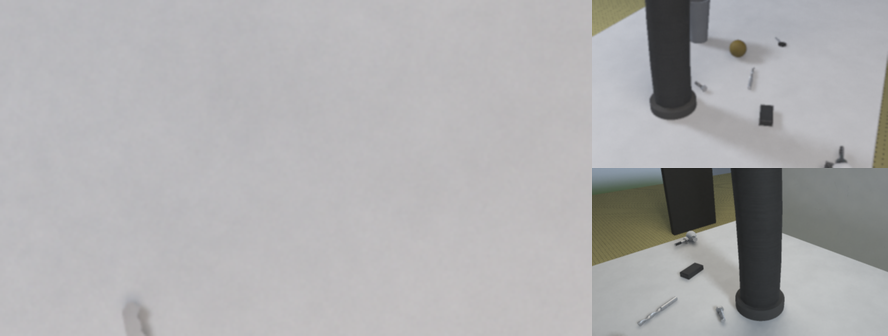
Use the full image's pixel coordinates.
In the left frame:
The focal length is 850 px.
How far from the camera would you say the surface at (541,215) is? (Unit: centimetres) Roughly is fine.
38
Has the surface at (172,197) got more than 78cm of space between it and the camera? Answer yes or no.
no
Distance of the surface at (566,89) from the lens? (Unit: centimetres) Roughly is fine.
39
